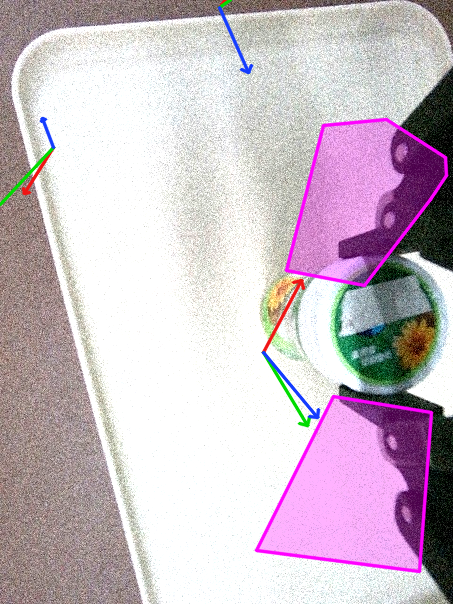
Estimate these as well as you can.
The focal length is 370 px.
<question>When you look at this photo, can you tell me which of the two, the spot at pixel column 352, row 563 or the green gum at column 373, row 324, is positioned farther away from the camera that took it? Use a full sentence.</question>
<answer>Comparing the spot at pixel column 352, row 563 with the green gum at column 373, row 324, the object at greater depth is the spot at pixel column 352, row 563.</answer>
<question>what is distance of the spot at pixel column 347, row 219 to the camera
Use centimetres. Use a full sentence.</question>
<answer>The spot at pixel column 347, row 219 lies at roughly 23.2 cm from the camera.</answer>
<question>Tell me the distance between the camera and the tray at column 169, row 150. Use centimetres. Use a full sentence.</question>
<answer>The camera is separated from the tray at column 169, row 150 by 21.1 cm.</answer>
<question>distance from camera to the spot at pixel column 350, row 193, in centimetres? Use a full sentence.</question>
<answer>The spot at pixel column 350, row 193 is at a depth of 23.3 cm.</answer>
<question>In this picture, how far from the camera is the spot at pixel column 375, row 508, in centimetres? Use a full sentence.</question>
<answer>The distance from the camera to the spot at pixel column 375, row 508 is 23.1 cm.</answer>
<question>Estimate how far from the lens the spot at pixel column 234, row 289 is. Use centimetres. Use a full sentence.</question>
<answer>Along the camera's viewing axis, the spot at pixel column 234, row 289 is 21.7 cm out.</answer>
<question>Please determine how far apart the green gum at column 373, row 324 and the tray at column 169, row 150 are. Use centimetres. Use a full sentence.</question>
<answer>The distance of the green gum at column 373, row 324 from the tray at column 169, row 150 is about 15.0 cm.</answer>
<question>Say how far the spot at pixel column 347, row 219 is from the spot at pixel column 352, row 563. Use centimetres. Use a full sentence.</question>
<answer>The direct distance between the spot at pixel column 347, row 219 and the spot at pixel column 352, row 563 works out to 21.8 cm.</answer>
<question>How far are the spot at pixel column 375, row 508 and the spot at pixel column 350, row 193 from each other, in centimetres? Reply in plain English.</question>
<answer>Straight-line distance, the spot at pixel column 375, row 508 to the spot at pixel column 350, row 193: 20.2 cm.</answer>
